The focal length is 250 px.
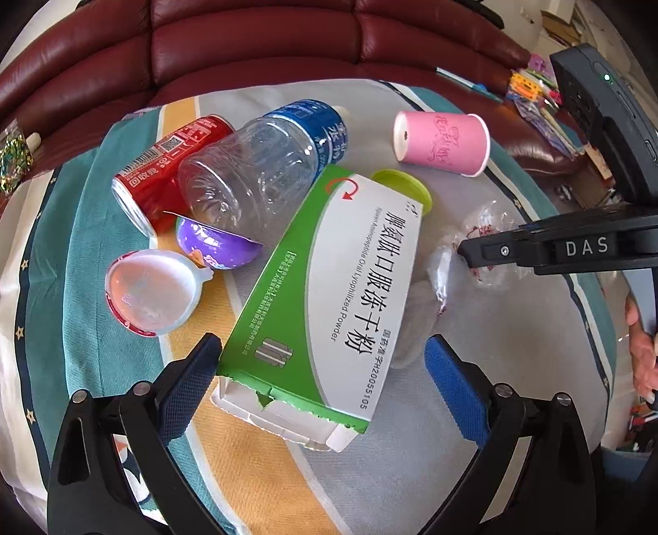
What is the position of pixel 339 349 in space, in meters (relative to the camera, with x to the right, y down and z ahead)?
(0.007, 0.035, 0.105)

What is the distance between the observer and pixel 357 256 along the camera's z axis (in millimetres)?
130

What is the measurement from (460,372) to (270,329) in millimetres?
79

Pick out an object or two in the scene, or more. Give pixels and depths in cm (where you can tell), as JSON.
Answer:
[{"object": "clear bottle", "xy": [263, 164]}, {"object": "dark red sofa", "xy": [255, 37]}, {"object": "red can", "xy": [164, 173], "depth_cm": 12.8}, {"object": "purple cup", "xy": [214, 243], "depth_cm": 11.7}]

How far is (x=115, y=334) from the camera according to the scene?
0.391ft

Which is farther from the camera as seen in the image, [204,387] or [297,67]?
[297,67]

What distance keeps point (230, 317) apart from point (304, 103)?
15.3 centimetres

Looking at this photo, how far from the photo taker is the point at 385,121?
0.905ft

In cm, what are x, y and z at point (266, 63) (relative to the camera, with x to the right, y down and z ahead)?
(-15.8, -58.1, 53.2)

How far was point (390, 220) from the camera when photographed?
0.15 meters

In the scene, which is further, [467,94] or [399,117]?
[467,94]

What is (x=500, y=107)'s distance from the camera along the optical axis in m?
0.68

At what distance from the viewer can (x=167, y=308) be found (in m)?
0.11

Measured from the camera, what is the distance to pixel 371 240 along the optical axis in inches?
5.35

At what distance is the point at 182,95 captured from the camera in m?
0.40

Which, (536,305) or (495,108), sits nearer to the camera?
(536,305)

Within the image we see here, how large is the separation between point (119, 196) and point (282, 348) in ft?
0.45

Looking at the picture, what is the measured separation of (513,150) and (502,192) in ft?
1.70
